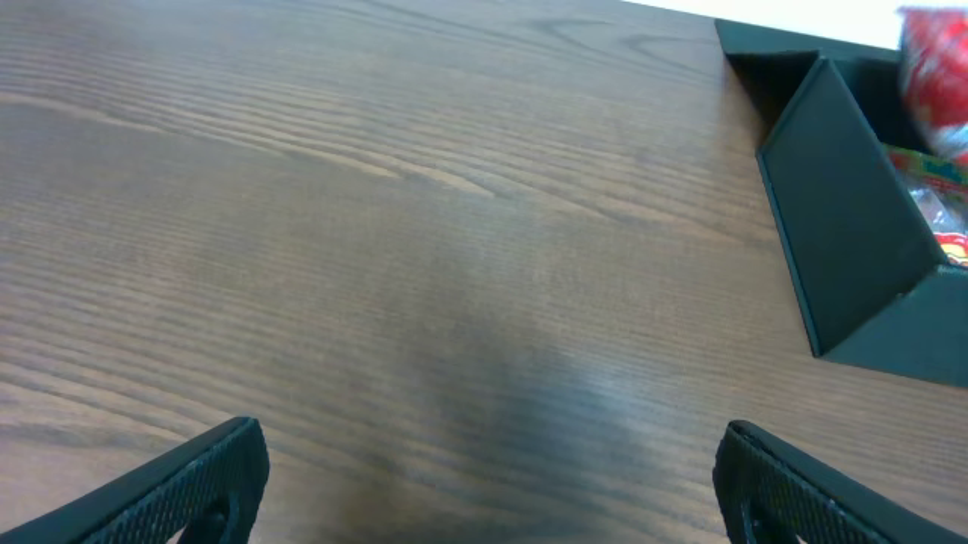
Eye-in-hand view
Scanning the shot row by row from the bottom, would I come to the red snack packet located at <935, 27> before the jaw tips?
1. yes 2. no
2
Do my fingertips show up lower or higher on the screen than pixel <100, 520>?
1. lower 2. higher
2
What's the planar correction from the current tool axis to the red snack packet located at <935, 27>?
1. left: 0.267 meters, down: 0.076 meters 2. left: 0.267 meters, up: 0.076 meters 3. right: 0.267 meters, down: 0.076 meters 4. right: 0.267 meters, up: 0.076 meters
4
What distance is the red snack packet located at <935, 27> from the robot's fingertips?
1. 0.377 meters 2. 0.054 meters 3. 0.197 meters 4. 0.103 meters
1
